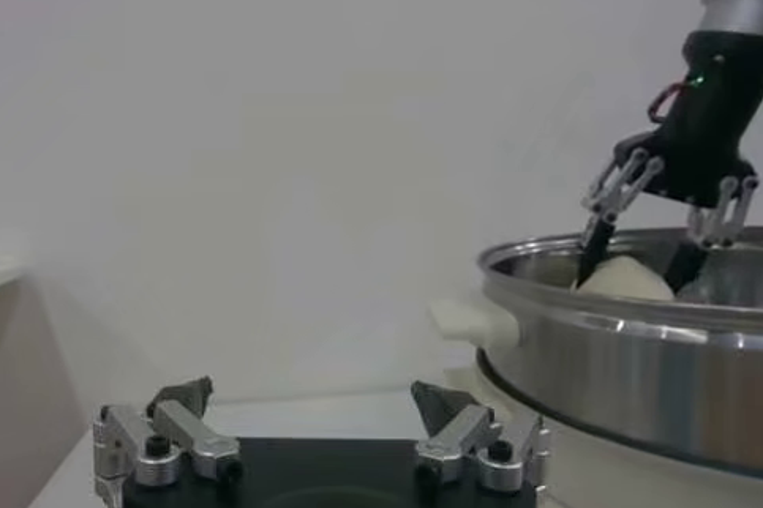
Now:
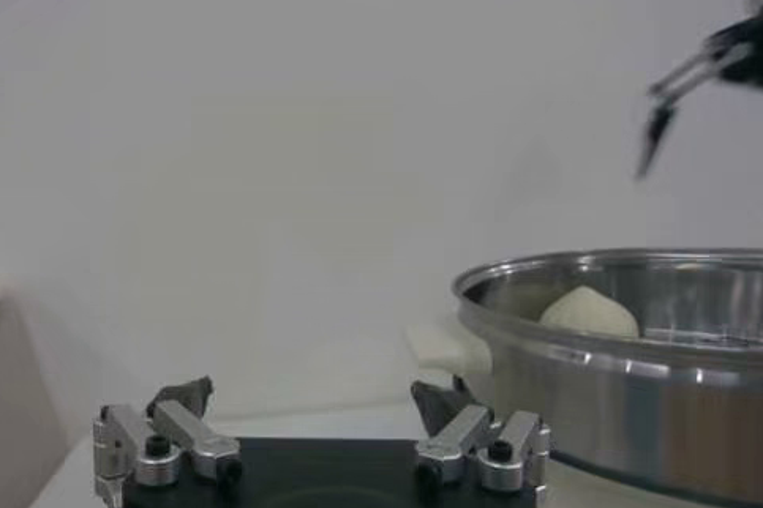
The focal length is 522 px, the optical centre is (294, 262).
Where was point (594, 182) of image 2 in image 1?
hidden
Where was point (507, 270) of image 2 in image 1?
[534, 248]
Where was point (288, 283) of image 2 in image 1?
[305, 265]
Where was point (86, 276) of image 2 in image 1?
[103, 256]
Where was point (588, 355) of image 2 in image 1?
[621, 322]
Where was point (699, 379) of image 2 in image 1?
[739, 344]
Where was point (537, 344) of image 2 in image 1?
[568, 313]
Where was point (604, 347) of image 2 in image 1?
[638, 313]
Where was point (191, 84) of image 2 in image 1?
[210, 63]
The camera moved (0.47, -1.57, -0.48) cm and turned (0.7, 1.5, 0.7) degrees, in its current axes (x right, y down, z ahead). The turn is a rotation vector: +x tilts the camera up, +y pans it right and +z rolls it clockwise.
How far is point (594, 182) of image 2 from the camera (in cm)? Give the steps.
Same point in image 1: hidden, so can't triangulate
Depth ≈ 66.2 cm
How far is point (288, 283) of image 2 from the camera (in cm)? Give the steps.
Same point in image 1: (305, 265)
Lens distortion: small
Without the rotation = (305, 265) rotated by (-0.7, -1.5, -0.7) degrees = (291, 271)
Disparity in y = 271 - 283 = -12 px
Pixels from centre = 271 - 262 = 9 px
Depth = (focal length × move down - pixels from centre × move ahead) / disparity = (522 × (-1.57) - 9 × (-0.48)) / (-12) = (-819.54 - (-4.32)) / (-12) = -815.22 / (-12) = 67.9 cm
